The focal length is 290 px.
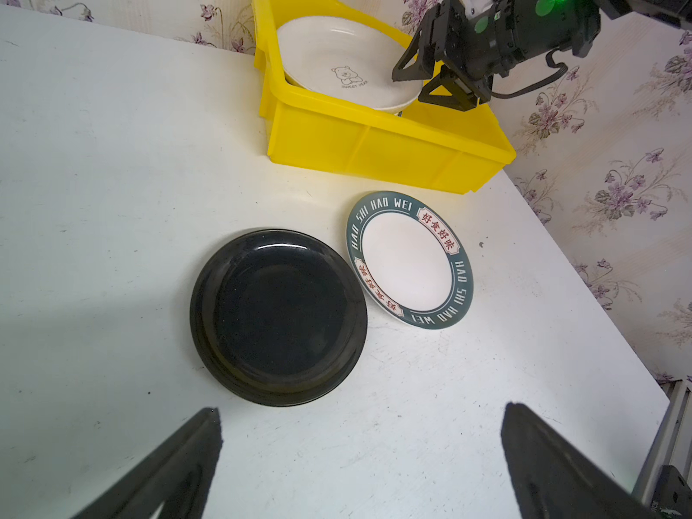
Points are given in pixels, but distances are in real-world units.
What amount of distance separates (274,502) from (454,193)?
17.64 inches

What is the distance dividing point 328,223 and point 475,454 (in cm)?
27.1

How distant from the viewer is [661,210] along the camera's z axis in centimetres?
48.1

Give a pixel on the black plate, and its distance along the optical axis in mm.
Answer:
(278, 315), 263 mm

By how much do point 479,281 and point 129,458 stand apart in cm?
39.6

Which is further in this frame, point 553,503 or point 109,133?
point 109,133

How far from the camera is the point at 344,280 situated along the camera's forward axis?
29.8 cm

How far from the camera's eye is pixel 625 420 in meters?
0.383

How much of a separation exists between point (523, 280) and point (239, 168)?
0.436 m

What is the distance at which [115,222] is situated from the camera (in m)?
0.256

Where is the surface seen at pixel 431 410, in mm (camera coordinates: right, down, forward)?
(85, 138, 282)

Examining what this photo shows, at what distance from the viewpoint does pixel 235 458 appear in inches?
8.31

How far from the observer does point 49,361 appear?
0.658 ft

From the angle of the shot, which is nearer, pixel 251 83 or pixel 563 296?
pixel 251 83

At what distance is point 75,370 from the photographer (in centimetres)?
20.3

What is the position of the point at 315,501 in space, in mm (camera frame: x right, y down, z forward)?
(-21, 164, 215)

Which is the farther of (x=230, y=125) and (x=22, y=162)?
(x=230, y=125)

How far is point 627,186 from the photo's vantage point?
0.513 meters
